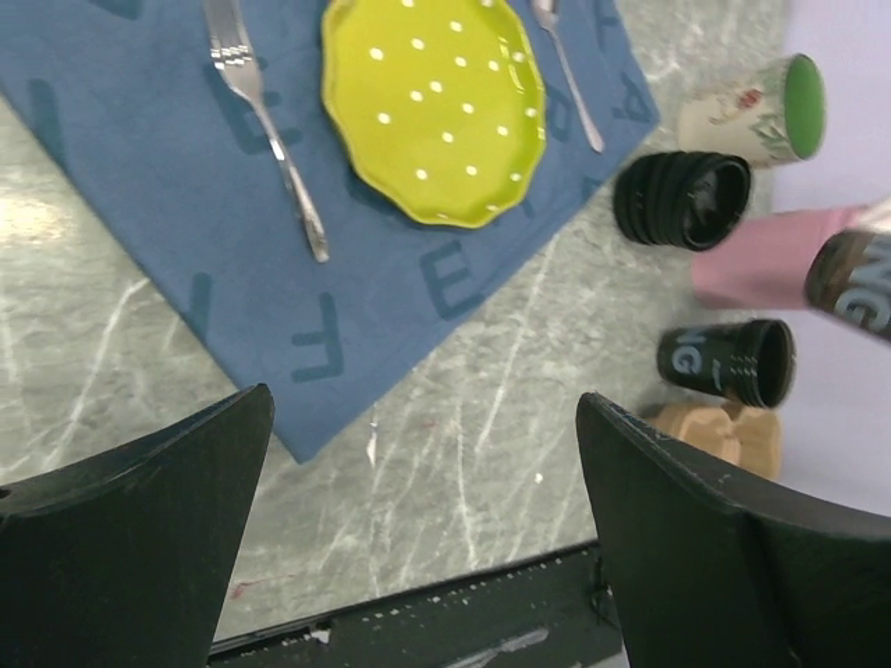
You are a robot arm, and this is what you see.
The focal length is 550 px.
> Turning the camera which way, right or left, would succeed in moving the pink tumbler toward the centre of the frame?
Right.
> To move the black cup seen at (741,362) toward the frame edge it is already nearest, should the wrist yaw right or left?
Left.
